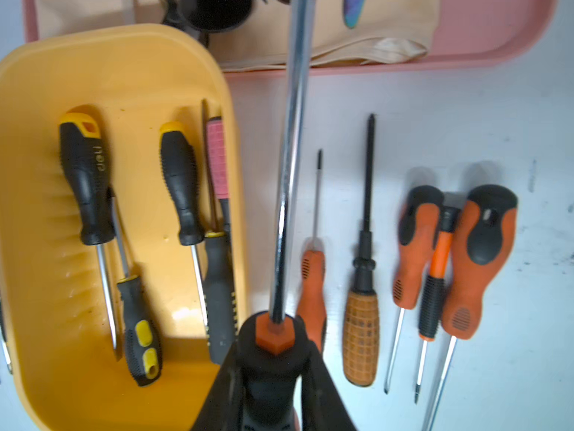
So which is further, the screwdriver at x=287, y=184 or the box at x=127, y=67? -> the box
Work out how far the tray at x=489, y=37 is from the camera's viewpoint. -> 181 millimetres
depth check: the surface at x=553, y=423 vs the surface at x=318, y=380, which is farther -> the surface at x=553, y=423
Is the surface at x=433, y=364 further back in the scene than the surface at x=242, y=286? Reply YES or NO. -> YES
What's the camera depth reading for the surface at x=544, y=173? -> 193 millimetres
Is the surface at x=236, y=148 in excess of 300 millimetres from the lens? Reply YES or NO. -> NO
